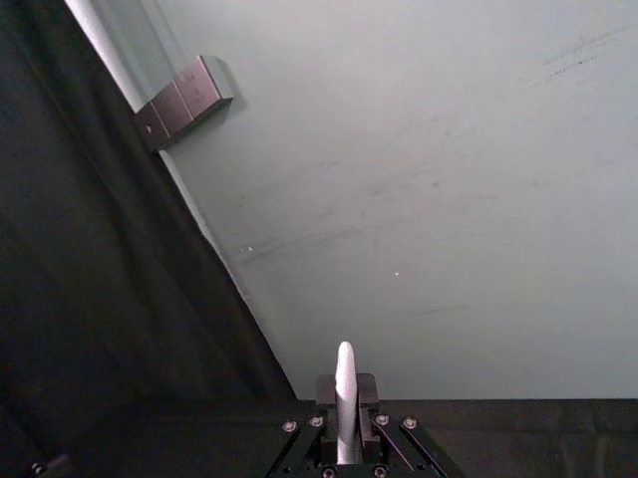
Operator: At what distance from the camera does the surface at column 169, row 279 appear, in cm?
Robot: 91.5 cm or so.
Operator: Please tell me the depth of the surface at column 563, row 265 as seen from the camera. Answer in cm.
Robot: Depth: 60.0 cm.
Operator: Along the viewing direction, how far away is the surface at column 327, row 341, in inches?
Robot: Looks like 35.7 in.
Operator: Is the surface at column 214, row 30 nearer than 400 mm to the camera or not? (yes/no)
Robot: no
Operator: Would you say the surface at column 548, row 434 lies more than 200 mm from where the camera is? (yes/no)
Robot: yes
